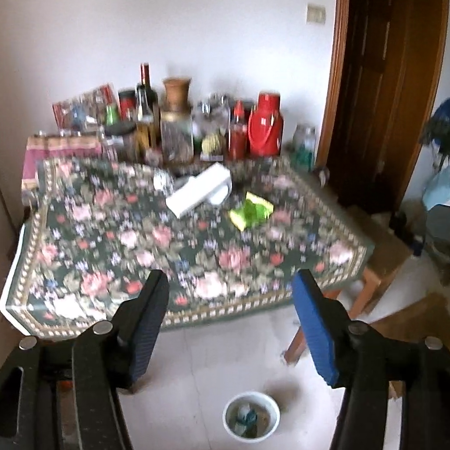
The wider of the crumpled green wrapper and the red flask in real life is the red flask.
The crumpled green wrapper at pixel (251, 211) is offset from the red flask at pixel (265, 128), in the camera's directions, by 5 centimeters left, 24 centimeters down and 17 centimeters back.
the location of the red flask at pixel (265, 128) relative to the long white box at pixel (199, 189), in camera left/right, up/down, forward/back: 17 centimeters right, 19 centimeters up and 15 centimeters forward
